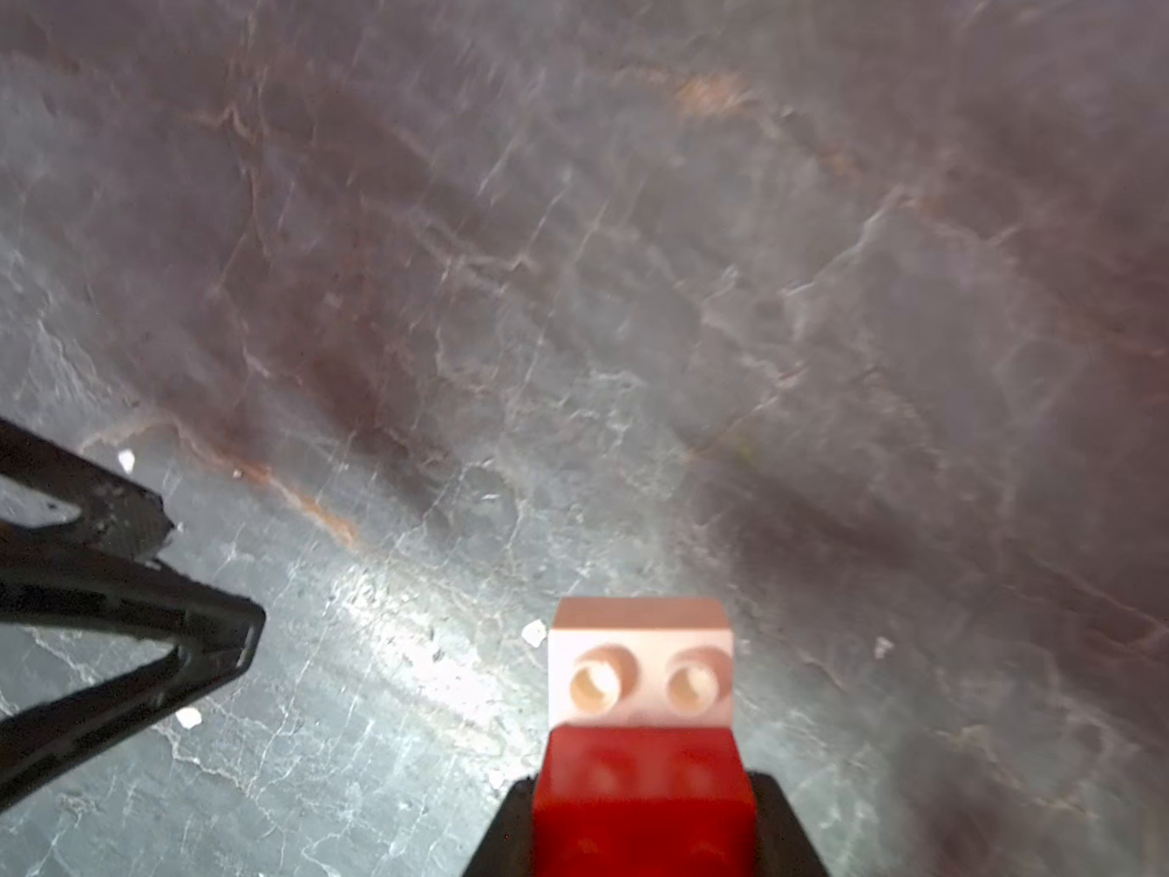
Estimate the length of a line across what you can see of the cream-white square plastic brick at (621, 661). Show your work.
Real size: about 3.1 cm
Endpoints: (548, 662), (732, 661)
Size in pixels = sqrt((732 - 548)^2 + (662 - 661)^2) = 184 px
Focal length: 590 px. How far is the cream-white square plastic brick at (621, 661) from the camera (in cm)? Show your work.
Distance = focal length * real size / size in pixels = 590 * 3.1 / 184 = 9.9 cm
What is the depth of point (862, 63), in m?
0.174
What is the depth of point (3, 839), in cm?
19.3
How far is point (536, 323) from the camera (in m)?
0.181
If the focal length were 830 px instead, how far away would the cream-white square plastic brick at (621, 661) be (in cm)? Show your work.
Distance = focal length * real size / size in pixels = 830 * 3.1 / 184 = 14.0 cm
